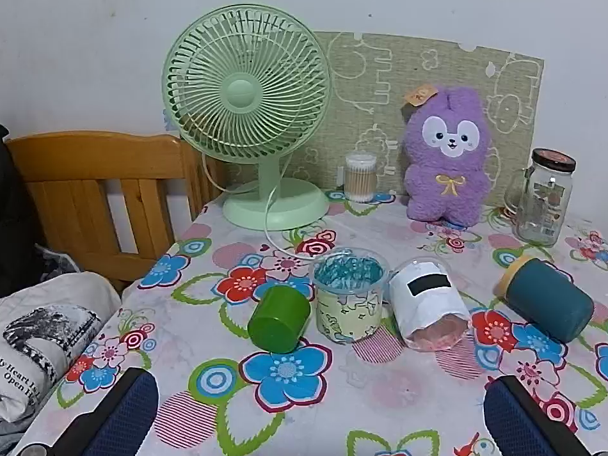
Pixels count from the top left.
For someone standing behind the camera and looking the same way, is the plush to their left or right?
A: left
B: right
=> B
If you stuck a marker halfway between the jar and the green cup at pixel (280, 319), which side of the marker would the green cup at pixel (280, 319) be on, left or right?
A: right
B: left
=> B
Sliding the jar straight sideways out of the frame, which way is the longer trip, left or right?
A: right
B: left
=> B
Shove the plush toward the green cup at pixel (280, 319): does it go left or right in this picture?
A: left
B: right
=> A
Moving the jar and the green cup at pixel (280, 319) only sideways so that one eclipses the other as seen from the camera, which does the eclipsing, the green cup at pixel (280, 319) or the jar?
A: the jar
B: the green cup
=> B
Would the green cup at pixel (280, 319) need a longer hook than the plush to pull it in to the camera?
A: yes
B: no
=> B
